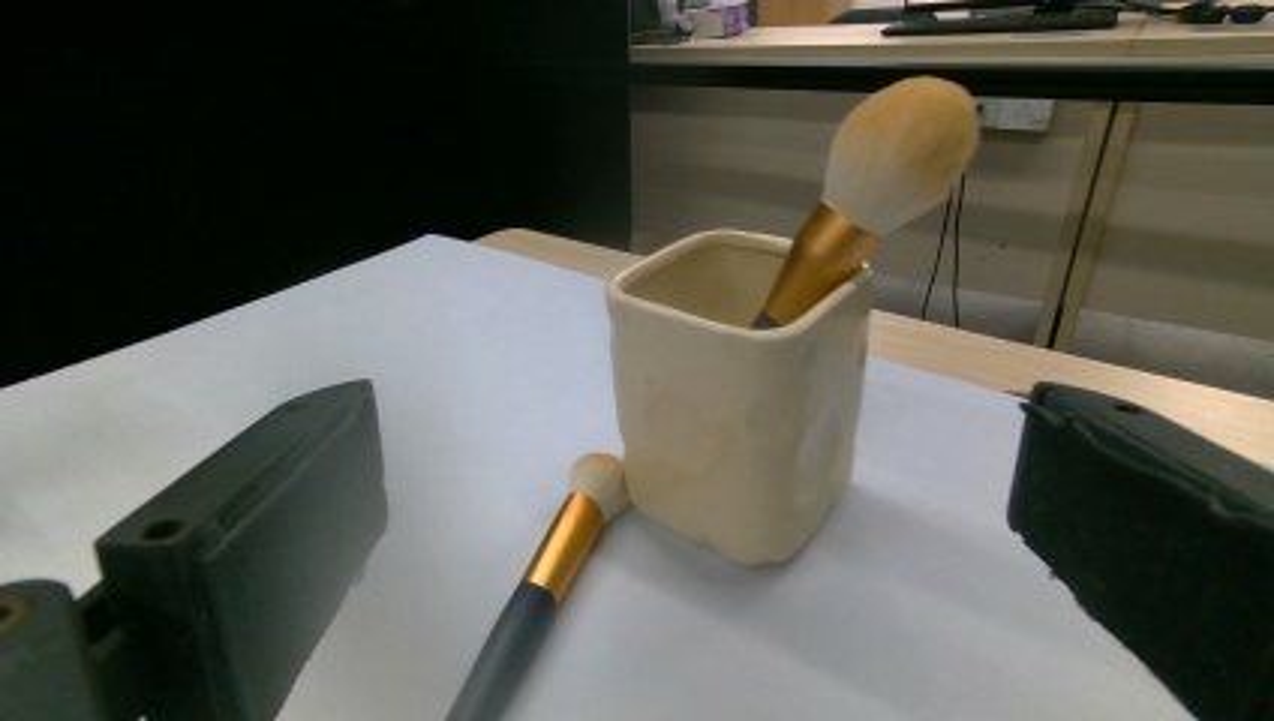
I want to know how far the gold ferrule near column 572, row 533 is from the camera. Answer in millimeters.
261mm
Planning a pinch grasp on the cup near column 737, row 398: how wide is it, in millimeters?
95mm
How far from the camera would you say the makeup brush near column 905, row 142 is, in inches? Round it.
8in
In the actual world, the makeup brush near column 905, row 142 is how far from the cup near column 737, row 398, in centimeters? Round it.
10cm
